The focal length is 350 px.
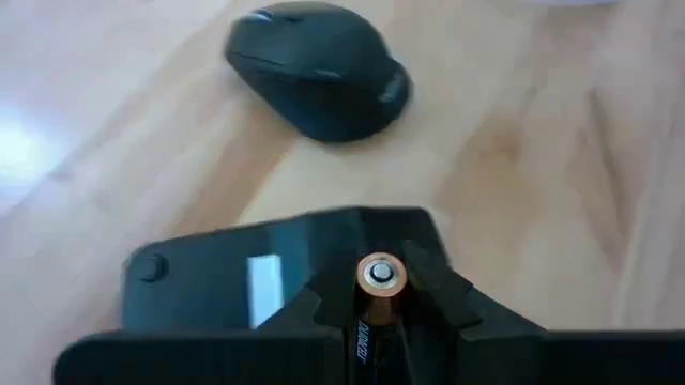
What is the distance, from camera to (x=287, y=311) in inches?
2.52

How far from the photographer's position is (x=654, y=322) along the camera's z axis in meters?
0.18

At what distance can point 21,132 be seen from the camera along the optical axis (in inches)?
6.94

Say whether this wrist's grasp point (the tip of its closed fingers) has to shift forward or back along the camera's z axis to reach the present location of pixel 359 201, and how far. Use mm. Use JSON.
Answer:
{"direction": "forward", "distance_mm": 74}

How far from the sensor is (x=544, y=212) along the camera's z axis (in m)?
0.19

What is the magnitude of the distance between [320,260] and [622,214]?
18.1 cm

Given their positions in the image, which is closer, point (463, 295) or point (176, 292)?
point (463, 295)

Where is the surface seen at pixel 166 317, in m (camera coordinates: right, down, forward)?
(-0.074, 0.050, 0.142)

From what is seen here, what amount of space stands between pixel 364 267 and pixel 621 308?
170 mm

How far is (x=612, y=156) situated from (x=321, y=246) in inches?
7.67

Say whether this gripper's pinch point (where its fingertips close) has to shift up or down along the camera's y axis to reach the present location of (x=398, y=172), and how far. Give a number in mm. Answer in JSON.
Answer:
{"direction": "up", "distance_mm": 32}

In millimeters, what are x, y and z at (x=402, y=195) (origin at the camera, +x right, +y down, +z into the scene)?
(31, -1, 187)

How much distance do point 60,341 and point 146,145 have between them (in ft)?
0.32

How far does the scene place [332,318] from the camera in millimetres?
61

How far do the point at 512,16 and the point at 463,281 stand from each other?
249 mm

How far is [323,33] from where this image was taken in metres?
0.17

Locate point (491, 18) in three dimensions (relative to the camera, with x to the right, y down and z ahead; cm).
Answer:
(10.5, -12.8, 24.7)

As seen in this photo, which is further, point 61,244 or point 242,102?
point 242,102

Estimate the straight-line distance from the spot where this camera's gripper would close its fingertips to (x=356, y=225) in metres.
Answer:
0.04

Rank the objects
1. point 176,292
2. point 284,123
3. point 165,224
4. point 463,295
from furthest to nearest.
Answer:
1. point 284,123
2. point 165,224
3. point 176,292
4. point 463,295

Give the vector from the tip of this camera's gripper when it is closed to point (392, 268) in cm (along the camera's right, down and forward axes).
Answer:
(0.2, 0.0, -1.9)

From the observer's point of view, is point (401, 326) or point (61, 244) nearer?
point (401, 326)

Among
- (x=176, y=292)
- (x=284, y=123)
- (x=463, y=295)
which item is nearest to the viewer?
(x=463, y=295)

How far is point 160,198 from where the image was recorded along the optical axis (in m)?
0.17

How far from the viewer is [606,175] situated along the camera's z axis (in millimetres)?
208

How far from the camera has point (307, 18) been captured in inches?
6.88

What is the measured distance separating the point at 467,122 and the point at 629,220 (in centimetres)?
10.9
